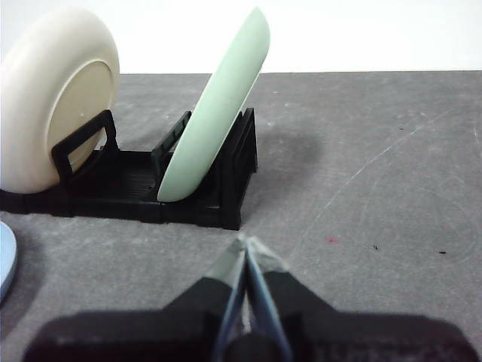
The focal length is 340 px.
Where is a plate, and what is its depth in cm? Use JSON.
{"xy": [227, 90], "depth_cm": 23.9}
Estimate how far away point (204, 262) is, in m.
0.29
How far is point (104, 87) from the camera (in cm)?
37.6
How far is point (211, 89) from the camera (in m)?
0.23
